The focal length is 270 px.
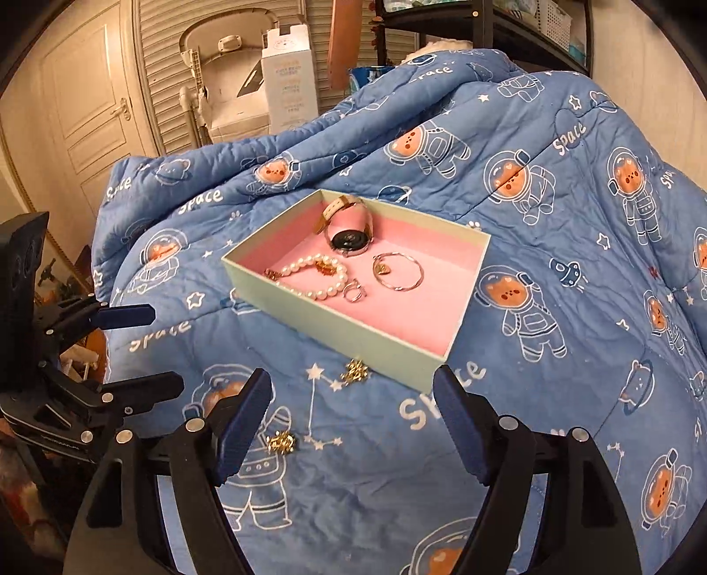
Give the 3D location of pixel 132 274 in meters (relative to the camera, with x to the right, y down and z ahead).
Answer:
(-0.297, -0.033, 0.275)

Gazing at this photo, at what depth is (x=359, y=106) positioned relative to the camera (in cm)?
40.3

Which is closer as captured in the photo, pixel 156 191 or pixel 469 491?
pixel 469 491

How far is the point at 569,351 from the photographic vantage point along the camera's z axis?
0.18 meters

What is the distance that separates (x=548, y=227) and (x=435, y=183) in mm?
164

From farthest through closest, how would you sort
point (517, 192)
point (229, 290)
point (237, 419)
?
point (517, 192) > point (229, 290) > point (237, 419)

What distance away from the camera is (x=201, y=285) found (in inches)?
10.06

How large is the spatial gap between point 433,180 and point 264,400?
335 mm

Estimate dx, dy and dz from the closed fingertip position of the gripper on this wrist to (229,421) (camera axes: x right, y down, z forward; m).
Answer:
(-0.040, 0.002, -0.056)

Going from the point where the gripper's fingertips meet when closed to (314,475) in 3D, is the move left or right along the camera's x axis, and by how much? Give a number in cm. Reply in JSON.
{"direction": "left", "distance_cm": 2.6}

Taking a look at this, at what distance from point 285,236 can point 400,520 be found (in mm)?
276

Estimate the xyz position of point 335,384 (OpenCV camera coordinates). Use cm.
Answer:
(-1.3, 6.2, 18.9)

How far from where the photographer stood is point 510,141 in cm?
25.9

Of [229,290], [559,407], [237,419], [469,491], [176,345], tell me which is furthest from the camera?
[229,290]

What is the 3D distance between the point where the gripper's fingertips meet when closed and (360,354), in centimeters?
5.7

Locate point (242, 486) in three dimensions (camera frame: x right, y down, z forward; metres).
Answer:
(-0.072, 0.122, 0.135)

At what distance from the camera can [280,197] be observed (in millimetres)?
367

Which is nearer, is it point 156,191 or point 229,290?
point 229,290

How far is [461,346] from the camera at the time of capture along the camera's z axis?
20.4 cm

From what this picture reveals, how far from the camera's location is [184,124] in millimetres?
958

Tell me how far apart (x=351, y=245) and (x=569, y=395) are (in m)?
0.26

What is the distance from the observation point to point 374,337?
0.16 m

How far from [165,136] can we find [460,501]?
167.0 centimetres

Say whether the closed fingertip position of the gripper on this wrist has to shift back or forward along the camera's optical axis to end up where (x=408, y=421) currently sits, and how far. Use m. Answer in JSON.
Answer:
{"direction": "forward", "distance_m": 0.038}

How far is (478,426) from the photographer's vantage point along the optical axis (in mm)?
70

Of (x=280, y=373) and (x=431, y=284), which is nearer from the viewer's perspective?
(x=280, y=373)

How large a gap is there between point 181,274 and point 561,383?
0.39m
